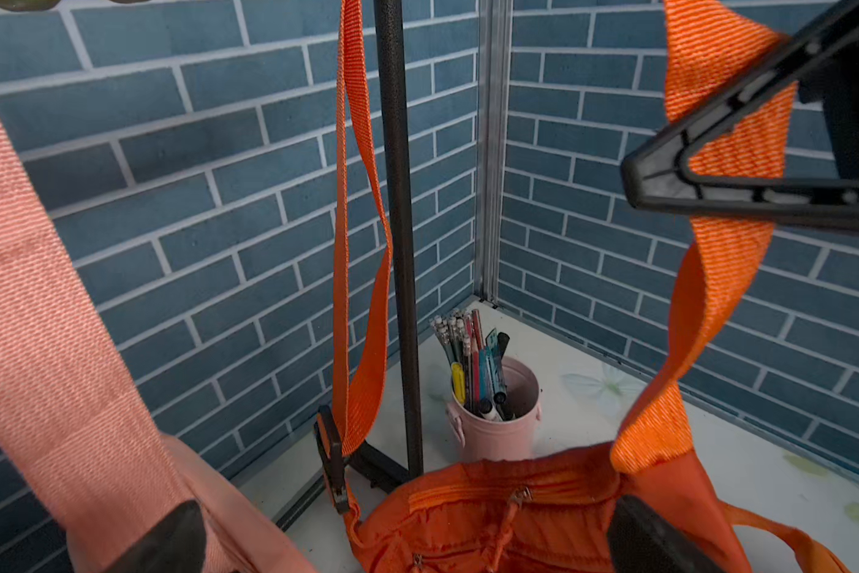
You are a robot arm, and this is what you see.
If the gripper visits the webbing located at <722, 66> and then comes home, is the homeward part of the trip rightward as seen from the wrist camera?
no
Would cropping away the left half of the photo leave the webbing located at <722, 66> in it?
yes
